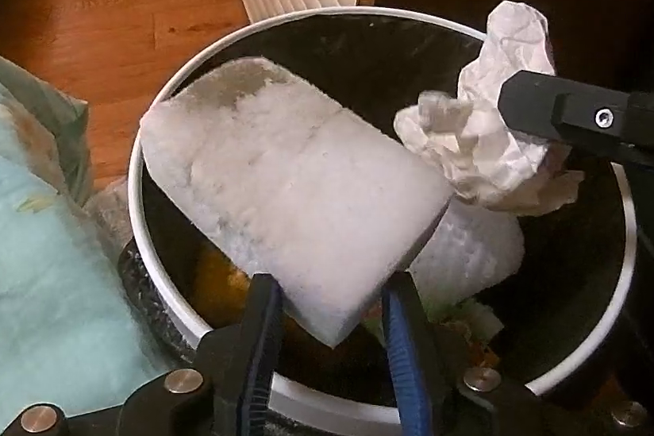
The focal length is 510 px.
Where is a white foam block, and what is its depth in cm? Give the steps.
Pixel: (297, 187)
Opposite edges: (223, 252), (345, 108)
Size in pixels = √((345 − 223)² + (252 − 108)²) = 189 px
Real size ≈ 4.8 cm
Depth = focal length × real size / size in pixels = 510 × 4.8 / 189 = 13.0 cm
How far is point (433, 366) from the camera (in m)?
0.080
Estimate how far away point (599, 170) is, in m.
0.174
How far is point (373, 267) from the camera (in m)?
0.108
